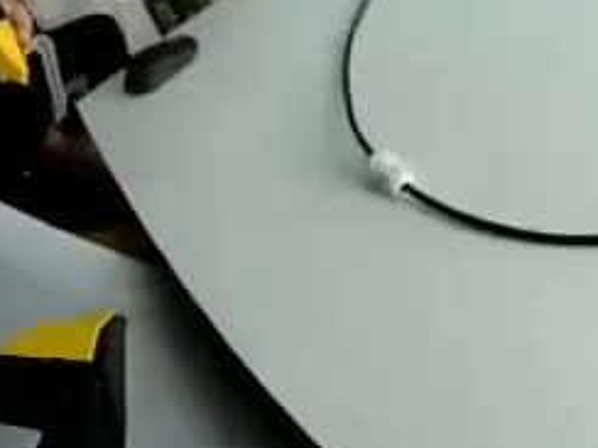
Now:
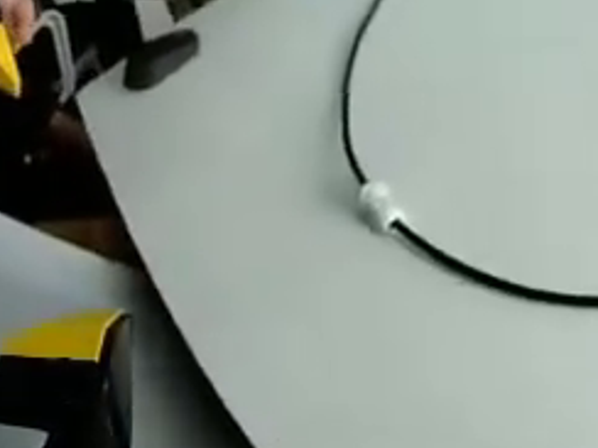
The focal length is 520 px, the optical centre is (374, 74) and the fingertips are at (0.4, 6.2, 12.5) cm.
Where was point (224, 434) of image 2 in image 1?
[253, 410]
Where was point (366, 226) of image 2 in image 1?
[377, 193]
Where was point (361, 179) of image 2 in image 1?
[369, 151]
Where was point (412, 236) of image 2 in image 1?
[423, 197]
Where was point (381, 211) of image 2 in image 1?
[391, 177]
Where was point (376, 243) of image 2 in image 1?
[387, 207]
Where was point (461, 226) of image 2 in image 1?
[466, 185]
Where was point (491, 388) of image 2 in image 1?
[506, 331]
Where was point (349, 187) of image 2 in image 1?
[357, 159]
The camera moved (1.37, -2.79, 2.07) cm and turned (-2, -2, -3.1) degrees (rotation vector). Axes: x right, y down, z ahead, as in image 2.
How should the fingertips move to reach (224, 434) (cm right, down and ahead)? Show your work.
In image 1: (253, 410)
Lens distortion: too large to triangulate
Depth: about 23.6 cm
Right of the camera: about -8.6 cm
Down from the camera: about 20.6 cm
Offset = (right, down, depth) - fingertips = (-8.6, 20.6, 23.6) - (0.4, 6.2, 12.5) = (-9.0, 14.4, 11.1) cm
Would closing now pinch that exact spot? no
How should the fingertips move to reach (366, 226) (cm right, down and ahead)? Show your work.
In image 1: (377, 193)
Lens distortion: small
Corrected for the turn = (377, 193) rotated by (2, 2, 3.1) degrees = (389, 175)
Disparity in y = 175 - 226 = -51 px
Pixels from centre = 175 - 74 = 101 px
Depth = (focal length * move down - pixels from centre * move ahead) / disparity = (520 * (-2.79) - 101 * 2.07) / (-51) = (-1450.8 - 209.07) / (-51) = -1659.87 / (-51) = 32.5 cm
Right of the camera: about -0.5 cm
Down from the camera: about 9.8 cm
Offset = (right, down, depth) - fingertips = (-0.5, 9.8, 32.5) - (0.4, 6.2, 12.5) = (-0.9, 3.6, 20.0) cm
Would closing now pinch that exact spot? no
